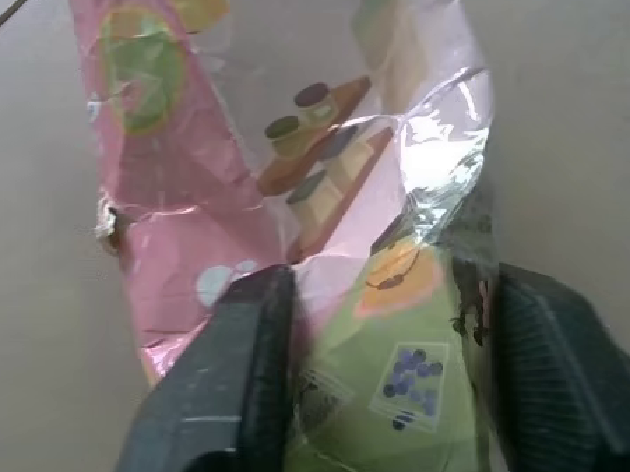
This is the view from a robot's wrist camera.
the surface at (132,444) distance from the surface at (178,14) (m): 0.10
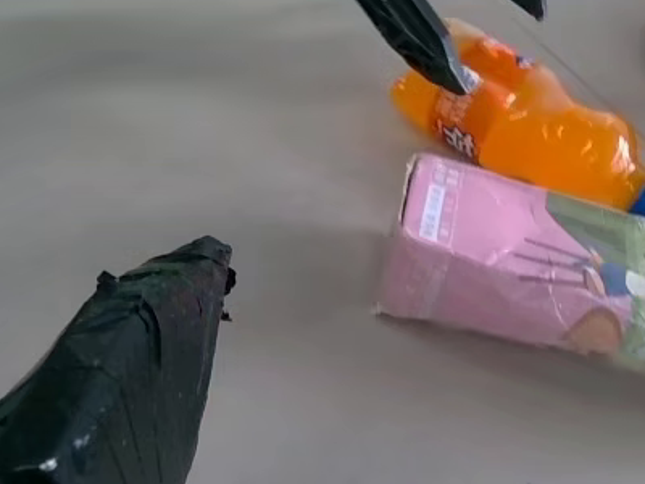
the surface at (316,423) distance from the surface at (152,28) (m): 0.28
